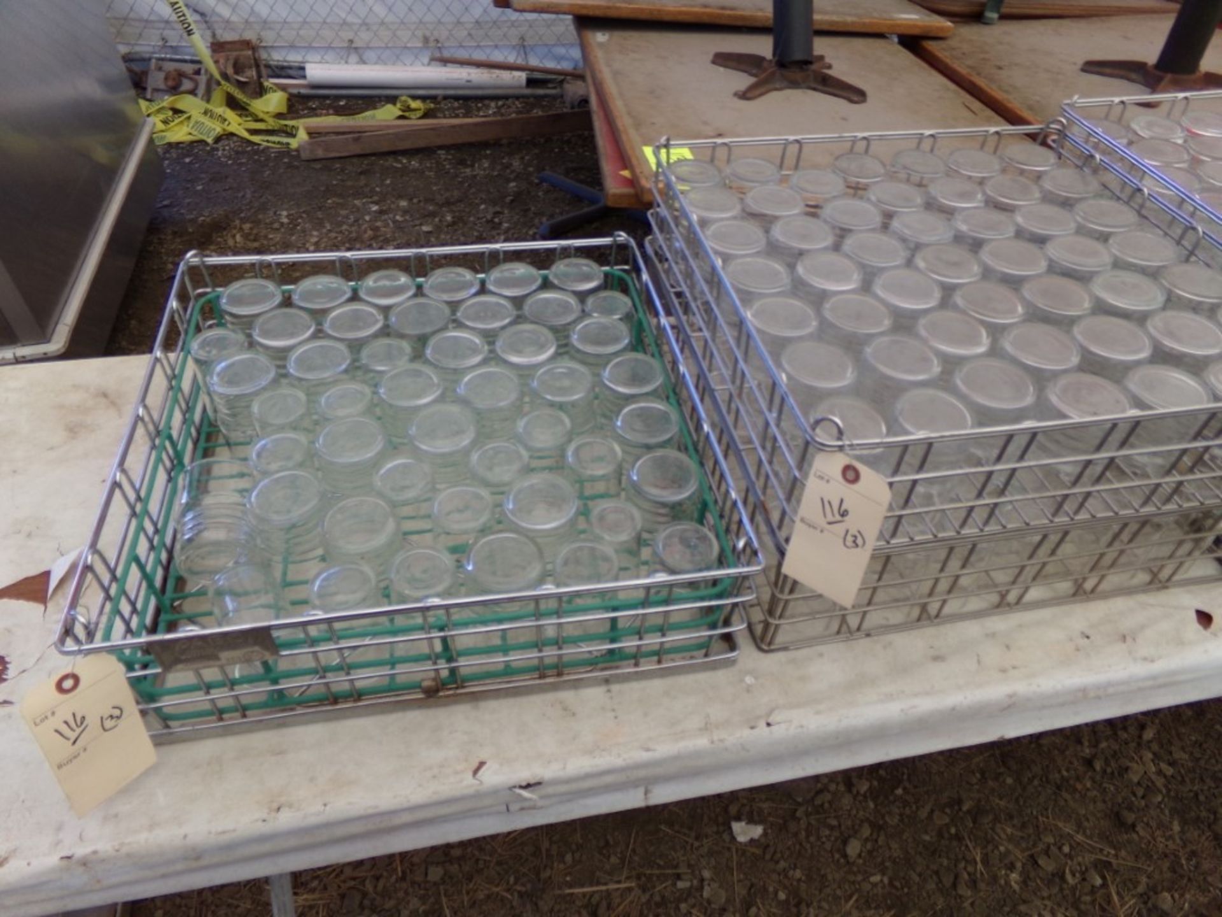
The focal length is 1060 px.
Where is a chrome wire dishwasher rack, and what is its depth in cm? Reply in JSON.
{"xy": [384, 636], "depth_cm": 81.7}
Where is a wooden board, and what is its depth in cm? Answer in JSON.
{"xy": [709, 104], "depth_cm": 172.1}
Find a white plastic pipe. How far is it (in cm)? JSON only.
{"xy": [408, 76], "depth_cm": 352.8}
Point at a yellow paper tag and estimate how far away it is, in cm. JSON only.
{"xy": [90, 730], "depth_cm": 75.0}
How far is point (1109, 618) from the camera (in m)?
0.94
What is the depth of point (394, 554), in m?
0.88
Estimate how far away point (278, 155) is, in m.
3.14
